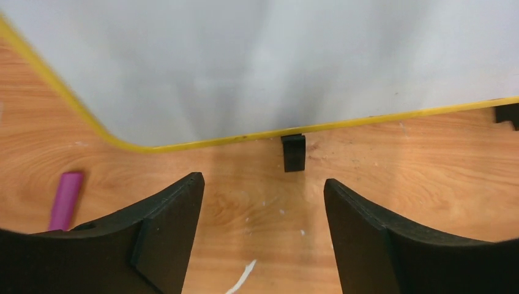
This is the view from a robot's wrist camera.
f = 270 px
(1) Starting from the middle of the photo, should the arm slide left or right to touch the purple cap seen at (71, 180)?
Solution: left
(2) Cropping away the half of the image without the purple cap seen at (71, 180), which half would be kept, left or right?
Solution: left
